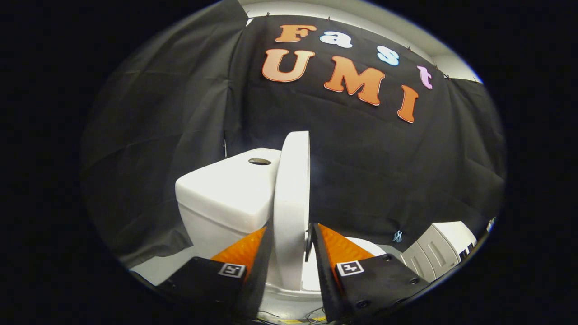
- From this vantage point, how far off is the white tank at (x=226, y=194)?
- Looks like 0.160m.
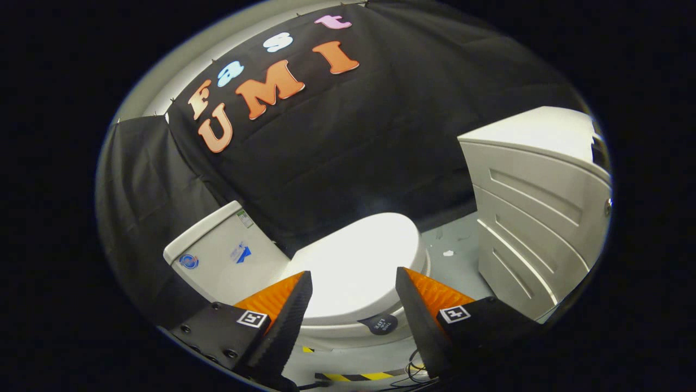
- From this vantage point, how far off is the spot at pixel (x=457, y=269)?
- Looks like 0.785m.
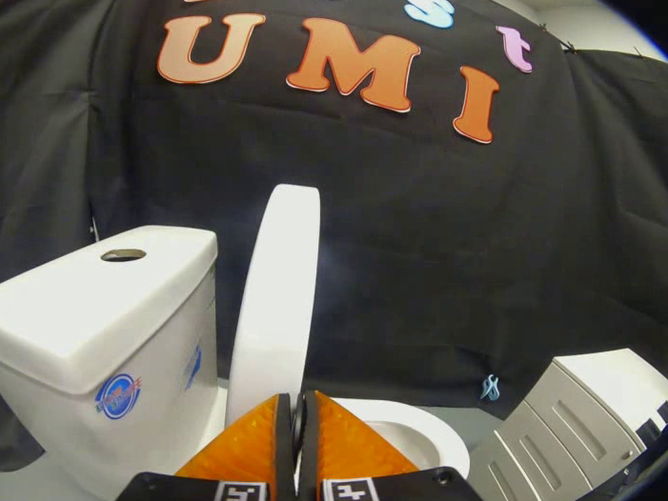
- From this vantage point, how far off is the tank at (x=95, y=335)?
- Looks like 0.147m.
